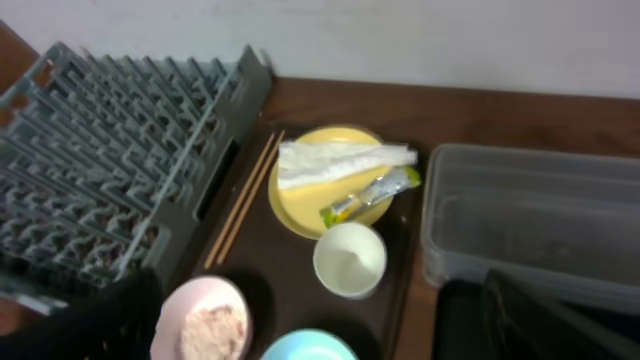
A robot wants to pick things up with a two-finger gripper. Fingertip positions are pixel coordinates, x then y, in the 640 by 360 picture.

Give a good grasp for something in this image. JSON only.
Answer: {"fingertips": [[320, 285], [390, 257]]}

